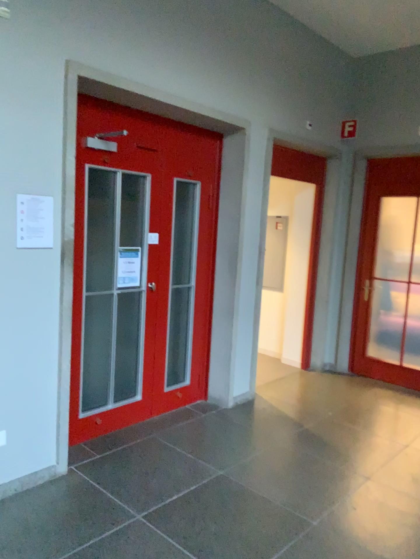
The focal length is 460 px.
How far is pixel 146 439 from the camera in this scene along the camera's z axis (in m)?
3.44

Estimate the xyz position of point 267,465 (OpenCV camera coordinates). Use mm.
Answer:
(393, 1309, 3158)

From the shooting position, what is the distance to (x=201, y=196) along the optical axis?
391 cm

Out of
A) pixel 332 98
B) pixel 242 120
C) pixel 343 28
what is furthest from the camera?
pixel 332 98

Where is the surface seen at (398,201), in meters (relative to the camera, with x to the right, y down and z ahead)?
(1.96, -0.75, 4.80)

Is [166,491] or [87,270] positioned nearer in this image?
[166,491]

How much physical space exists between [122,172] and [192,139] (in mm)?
784

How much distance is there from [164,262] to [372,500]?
84.7 inches

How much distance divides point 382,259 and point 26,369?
3798 mm

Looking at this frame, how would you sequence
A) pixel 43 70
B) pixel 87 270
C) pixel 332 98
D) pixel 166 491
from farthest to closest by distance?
pixel 332 98 → pixel 87 270 → pixel 166 491 → pixel 43 70

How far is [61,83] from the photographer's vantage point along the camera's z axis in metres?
2.61

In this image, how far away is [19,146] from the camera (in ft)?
8.11

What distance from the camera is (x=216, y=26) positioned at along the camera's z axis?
3.45 meters

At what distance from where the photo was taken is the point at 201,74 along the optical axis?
11.1 feet

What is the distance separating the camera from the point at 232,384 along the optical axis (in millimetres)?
4168

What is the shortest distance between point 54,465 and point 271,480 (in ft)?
4.45

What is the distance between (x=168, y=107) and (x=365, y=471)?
112 inches

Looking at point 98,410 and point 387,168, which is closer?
point 98,410

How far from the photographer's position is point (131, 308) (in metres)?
3.46

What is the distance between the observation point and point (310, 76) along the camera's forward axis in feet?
14.5

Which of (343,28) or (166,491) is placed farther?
(343,28)

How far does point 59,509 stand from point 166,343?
1548 mm

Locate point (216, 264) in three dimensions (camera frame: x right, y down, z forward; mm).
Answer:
(64, -79, 4023)
